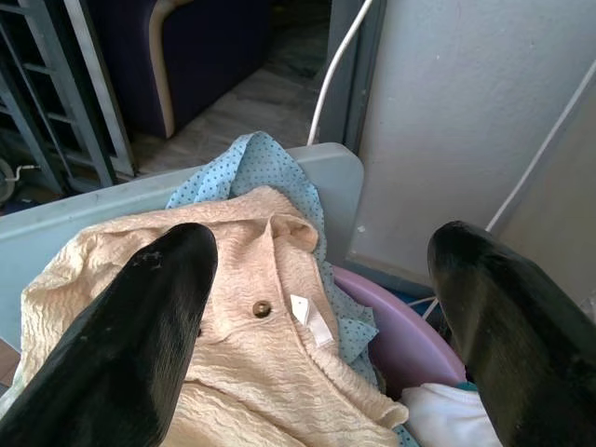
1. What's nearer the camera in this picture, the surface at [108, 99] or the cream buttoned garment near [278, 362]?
the cream buttoned garment near [278, 362]
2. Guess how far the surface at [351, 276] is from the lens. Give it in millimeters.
343 millimeters or so.
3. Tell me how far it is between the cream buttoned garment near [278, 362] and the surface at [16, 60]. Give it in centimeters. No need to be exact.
Roughly 110 centimeters in a straight line.
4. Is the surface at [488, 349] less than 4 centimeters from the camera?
no
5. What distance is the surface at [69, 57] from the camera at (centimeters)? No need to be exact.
Maybe 92 centimeters.
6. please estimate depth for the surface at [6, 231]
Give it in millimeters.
The depth is 290 millimeters.
